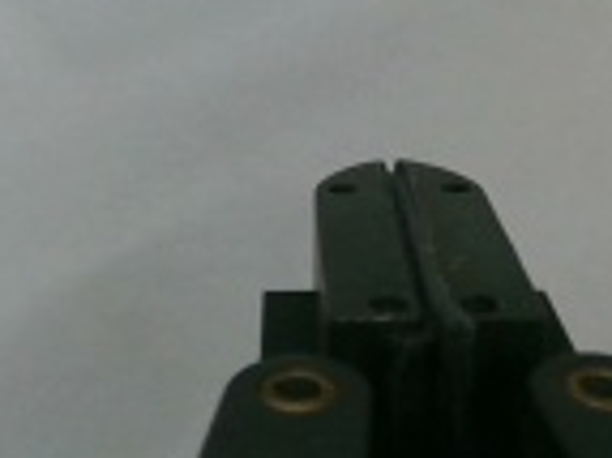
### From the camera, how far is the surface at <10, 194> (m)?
0.177

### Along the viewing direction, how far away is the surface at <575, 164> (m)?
0.173

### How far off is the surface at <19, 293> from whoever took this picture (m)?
0.168

